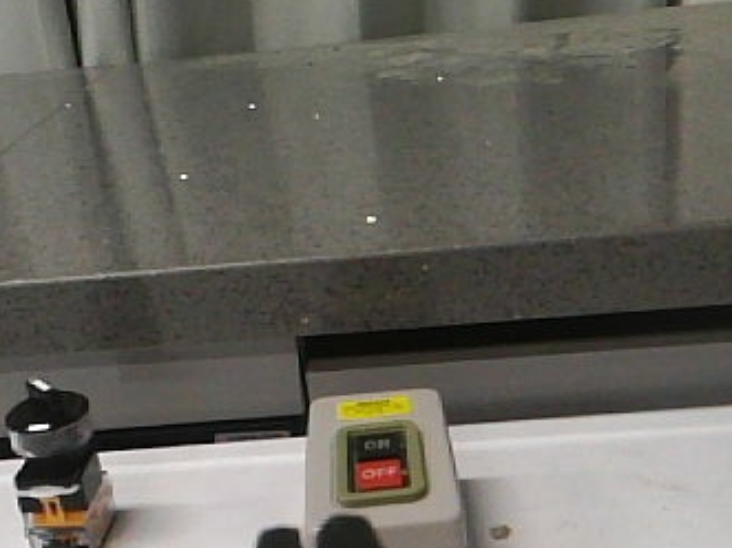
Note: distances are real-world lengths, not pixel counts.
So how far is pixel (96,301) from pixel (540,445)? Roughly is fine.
Straight-line distance, pixel (96,301) to pixel (540,445): 22 cm.
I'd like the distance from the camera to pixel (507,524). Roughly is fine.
The depth of pixel (507,524) is 46 cm.
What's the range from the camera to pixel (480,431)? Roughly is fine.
Pixel (480,431) sits 54 cm from the camera.
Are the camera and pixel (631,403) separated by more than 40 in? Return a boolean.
false
